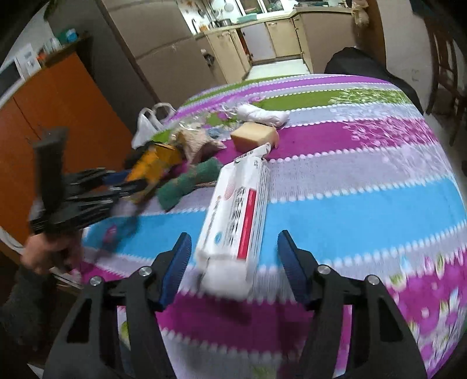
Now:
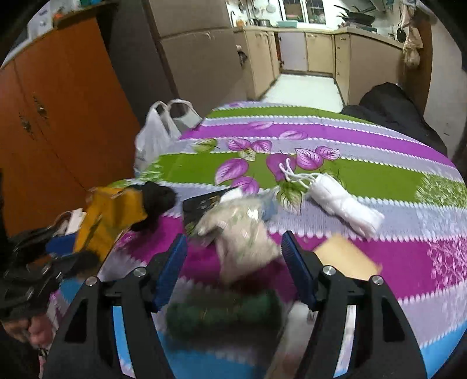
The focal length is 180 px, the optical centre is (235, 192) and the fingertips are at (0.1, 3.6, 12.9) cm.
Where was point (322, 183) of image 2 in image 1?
[241, 107]
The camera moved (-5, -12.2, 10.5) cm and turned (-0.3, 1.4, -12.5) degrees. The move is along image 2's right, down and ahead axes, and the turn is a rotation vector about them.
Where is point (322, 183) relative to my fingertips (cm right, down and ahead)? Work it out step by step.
Same point in image 1: (241, 107)
Lens distortion: too large to triangulate
Depth by eye ≈ 15.9 cm
Right of the camera ≈ 8.4 cm
Down from the camera ≈ -0.9 cm
From the fingertips = (right, down, depth) - fingertips = (8.4, -0.9, 15.9) - (0.1, 3.6, 12.9) = (8.3, -4.5, 3.0) cm
Between the fingers? no
